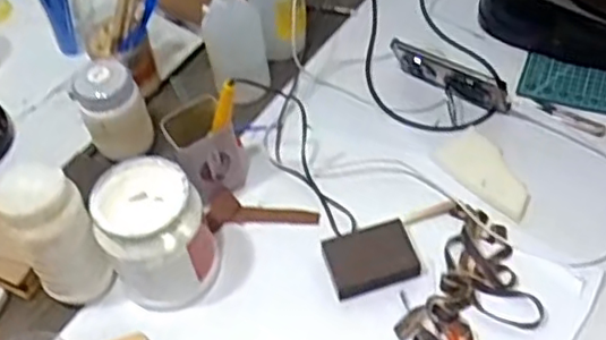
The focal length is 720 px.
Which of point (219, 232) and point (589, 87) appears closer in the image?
point (219, 232)

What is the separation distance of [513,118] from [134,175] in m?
0.485

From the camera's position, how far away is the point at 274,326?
77.0cm

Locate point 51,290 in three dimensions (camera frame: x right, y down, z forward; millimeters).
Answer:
(-279, 134, 805)

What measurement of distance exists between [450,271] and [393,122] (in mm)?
240

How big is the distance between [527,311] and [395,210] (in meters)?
0.194

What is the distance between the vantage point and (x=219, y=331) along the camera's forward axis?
773 millimetres

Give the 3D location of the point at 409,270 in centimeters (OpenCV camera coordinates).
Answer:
(11.8, 11.1, 79.3)

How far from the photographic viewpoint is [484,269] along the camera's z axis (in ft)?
2.610

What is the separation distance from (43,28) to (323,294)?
638mm

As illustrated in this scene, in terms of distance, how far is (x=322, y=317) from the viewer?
2.549 ft

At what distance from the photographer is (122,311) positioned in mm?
804

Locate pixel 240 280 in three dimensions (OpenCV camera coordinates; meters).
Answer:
(-0.070, 0.125, 0.814)

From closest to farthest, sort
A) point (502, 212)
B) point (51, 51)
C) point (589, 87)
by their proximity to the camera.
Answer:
1. point (502, 212)
2. point (589, 87)
3. point (51, 51)

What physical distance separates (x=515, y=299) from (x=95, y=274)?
0.455 metres

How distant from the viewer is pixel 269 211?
2.884ft

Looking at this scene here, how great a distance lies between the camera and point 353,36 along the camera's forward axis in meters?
1.050

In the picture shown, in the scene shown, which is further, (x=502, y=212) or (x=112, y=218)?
(x=502, y=212)

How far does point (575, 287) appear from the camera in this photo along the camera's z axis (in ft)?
2.568

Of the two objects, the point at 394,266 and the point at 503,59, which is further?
the point at 503,59

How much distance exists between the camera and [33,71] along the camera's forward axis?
106.5cm

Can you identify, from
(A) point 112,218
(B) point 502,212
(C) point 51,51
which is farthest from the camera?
(C) point 51,51

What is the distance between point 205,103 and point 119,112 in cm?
11.4
